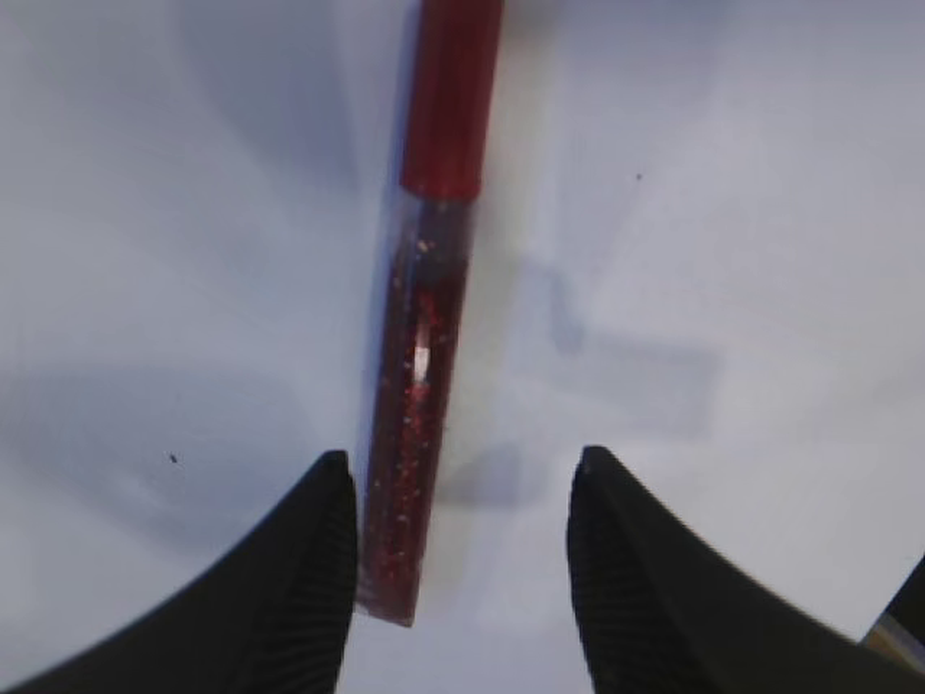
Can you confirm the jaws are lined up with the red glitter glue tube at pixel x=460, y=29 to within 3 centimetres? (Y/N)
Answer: N
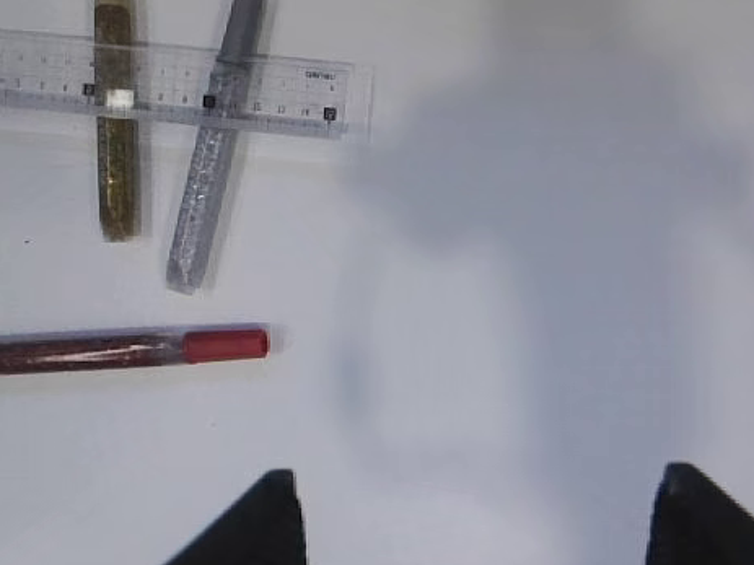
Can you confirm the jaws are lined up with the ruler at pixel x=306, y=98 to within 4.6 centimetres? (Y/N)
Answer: N
